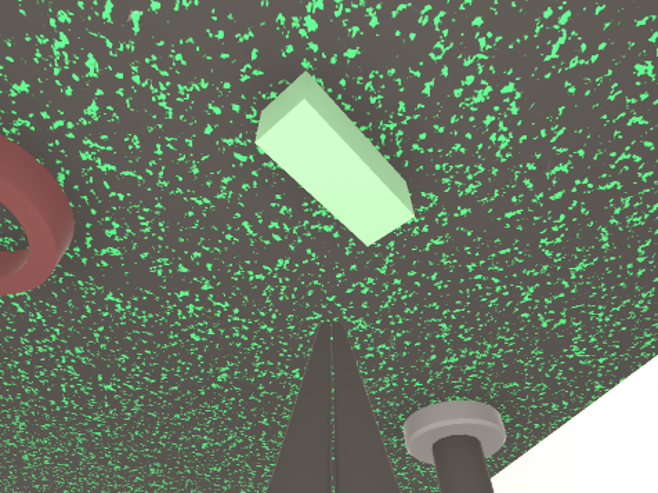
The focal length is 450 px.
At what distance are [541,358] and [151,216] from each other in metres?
0.302

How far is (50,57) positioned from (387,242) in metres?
0.191

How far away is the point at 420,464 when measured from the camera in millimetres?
479

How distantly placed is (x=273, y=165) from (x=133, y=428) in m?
0.324

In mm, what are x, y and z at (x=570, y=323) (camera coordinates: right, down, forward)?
(172, 56, 325)

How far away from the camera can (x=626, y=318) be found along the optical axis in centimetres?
32.1

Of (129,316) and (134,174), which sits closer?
(134,174)

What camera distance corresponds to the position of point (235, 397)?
0.384 meters

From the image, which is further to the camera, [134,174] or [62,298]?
[62,298]

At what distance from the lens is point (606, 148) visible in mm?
232

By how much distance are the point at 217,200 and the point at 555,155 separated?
0.587 feet

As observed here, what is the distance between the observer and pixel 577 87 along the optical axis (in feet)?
0.693

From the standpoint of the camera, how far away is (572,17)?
0.192 meters

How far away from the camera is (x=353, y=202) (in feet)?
0.701

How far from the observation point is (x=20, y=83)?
0.204 metres

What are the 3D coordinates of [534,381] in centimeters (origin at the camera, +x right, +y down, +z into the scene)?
(17.0, 11.3, 37.4)
